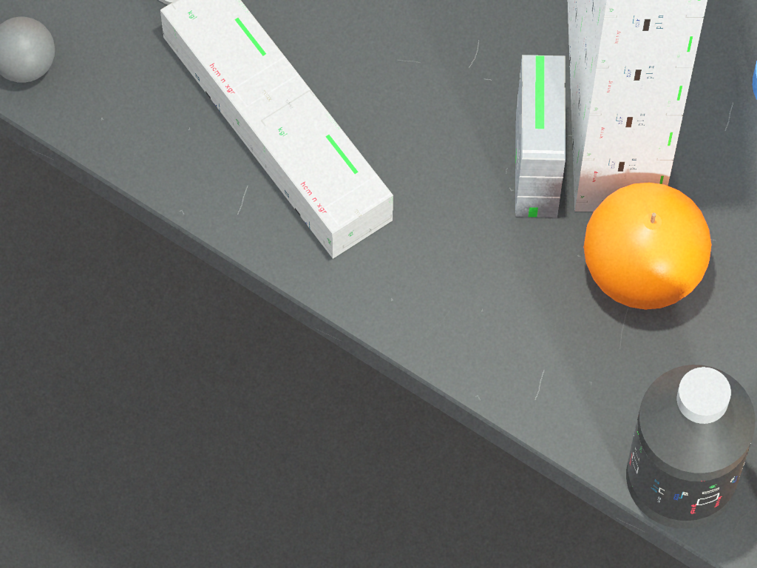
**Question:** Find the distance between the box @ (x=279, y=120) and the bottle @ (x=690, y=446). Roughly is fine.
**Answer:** 0.4 m.

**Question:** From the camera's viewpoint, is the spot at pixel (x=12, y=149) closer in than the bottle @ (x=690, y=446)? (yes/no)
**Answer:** No.

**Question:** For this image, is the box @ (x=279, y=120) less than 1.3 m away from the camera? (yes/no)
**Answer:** No.

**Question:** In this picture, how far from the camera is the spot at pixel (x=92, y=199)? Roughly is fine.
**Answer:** 2.7 m.

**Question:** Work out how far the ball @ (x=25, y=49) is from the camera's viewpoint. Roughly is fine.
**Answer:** 2.0 m.

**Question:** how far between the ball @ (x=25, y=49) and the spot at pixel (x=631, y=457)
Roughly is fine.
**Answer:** 0.5 m.

